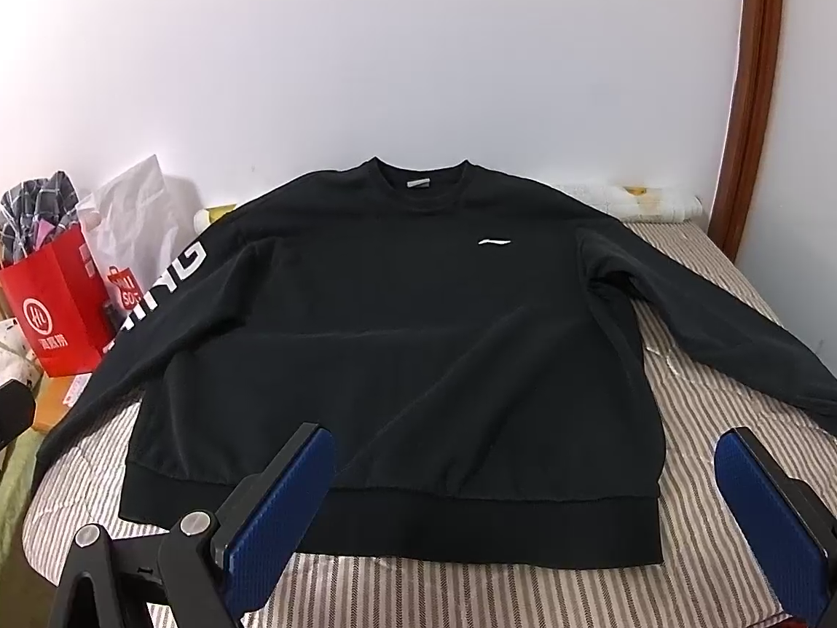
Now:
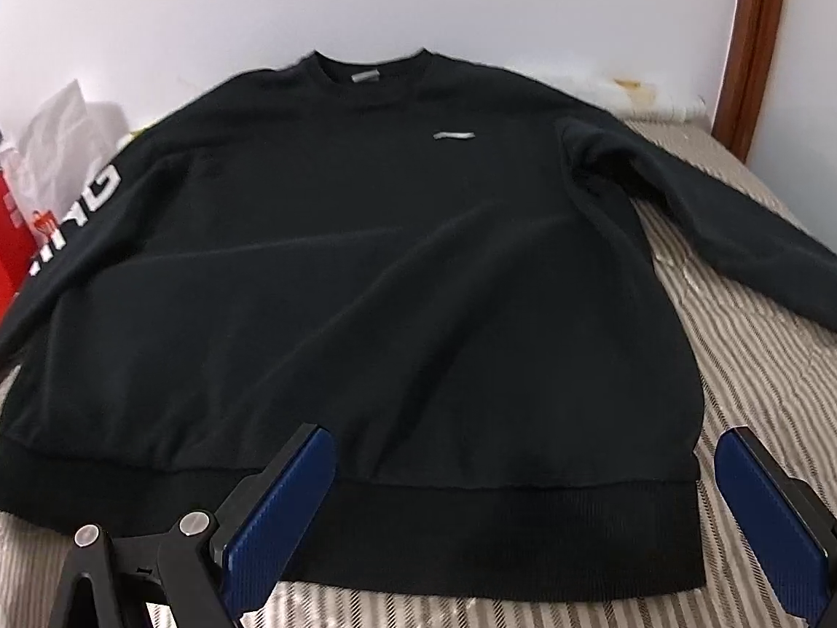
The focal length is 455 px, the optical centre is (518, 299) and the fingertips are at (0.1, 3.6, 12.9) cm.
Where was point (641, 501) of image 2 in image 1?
[623, 510]
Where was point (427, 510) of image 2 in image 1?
[489, 514]
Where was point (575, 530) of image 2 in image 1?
[581, 527]
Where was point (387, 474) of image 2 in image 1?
[467, 492]
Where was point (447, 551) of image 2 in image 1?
[501, 539]
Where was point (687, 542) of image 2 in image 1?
[652, 537]
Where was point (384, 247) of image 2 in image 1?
[449, 339]
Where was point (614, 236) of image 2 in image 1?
[615, 338]
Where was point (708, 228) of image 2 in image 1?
[690, 327]
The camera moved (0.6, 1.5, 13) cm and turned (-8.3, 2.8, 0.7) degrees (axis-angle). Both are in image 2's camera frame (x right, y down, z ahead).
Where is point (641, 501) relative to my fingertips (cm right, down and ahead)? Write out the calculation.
In image 1: (623, 510)
Lens distortion: too large to triangulate
Depth by eye ≈ 18.7 cm
Right of the camera ≈ 5.6 cm
Down from the camera ≈ 9.2 cm
From the fingertips = (right, down, depth) - fingertips = (5.6, 9.2, 18.7) - (0.1, 3.6, 12.9) = (5.5, 5.6, 5.8) cm
Would closing now pinch that exact spot? no
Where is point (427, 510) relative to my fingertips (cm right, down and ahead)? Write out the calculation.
In image 1: (489, 514)
Lens distortion: too large to triangulate
Depth by eye ≈ 17.9 cm
Right of the camera ≈ -3.9 cm
Down from the camera ≈ 9.1 cm
From the fingertips = (right, down, depth) - fingertips = (-3.9, 9.1, 17.9) - (0.1, 3.6, 12.9) = (-4.0, 5.5, 5.0) cm
Would closing now pinch that exact spot? no
